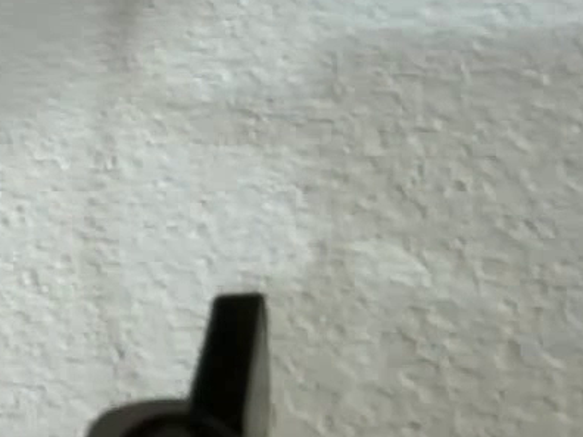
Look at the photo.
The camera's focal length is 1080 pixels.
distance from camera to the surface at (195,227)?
About 10 in from the camera.
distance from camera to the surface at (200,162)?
About 11 in from the camera.
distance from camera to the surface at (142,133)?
About 12 in from the camera.
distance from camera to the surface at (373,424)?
About 8 in from the camera.
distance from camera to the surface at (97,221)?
About 11 in from the camera.
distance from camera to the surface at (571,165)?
About 9 in from the camera.
